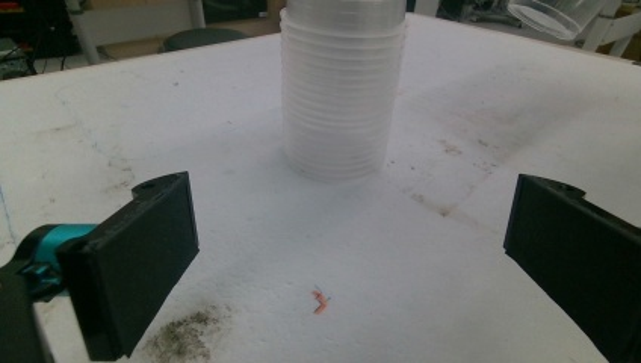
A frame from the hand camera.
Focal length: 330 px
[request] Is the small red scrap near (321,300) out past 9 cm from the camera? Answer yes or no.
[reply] yes
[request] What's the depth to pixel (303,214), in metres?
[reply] 0.184 m
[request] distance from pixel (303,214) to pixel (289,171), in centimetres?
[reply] 4.1 cm
